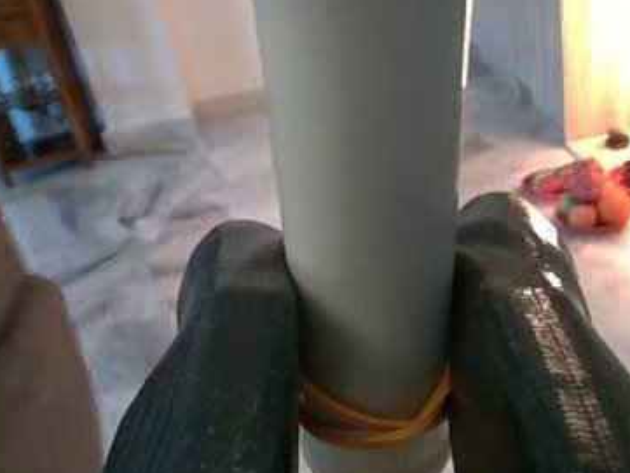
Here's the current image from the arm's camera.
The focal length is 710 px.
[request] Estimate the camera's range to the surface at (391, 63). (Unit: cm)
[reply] ~6.6 cm
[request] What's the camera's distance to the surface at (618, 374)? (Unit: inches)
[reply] ~2.6 in
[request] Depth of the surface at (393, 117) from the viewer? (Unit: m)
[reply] ~0.069 m
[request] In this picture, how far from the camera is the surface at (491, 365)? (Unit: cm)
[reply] ~7.1 cm
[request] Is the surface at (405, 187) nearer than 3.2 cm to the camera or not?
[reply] no
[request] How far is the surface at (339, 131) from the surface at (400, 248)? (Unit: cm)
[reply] ~1.5 cm
